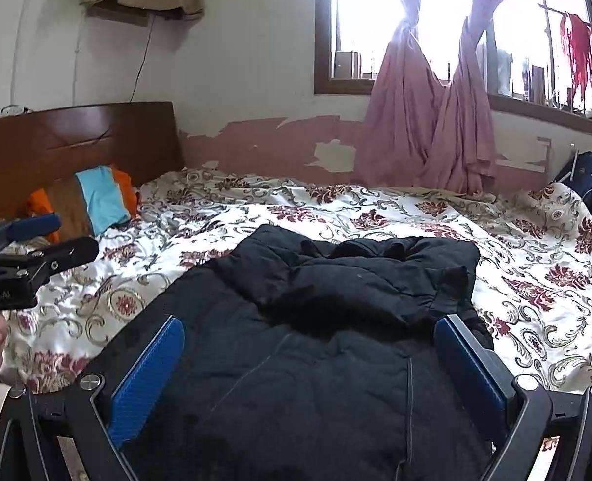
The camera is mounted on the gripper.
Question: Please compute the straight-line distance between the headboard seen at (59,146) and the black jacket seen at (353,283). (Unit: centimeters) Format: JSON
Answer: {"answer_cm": 126.8}

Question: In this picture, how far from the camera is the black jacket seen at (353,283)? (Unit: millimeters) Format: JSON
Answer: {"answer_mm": 464}

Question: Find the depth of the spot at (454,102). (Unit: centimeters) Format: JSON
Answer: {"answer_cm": 116.1}

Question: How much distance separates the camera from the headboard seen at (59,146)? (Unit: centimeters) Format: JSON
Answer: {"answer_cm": 93.6}

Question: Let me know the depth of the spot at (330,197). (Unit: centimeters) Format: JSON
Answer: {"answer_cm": 121.7}

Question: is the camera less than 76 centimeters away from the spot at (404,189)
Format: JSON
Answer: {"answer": false}

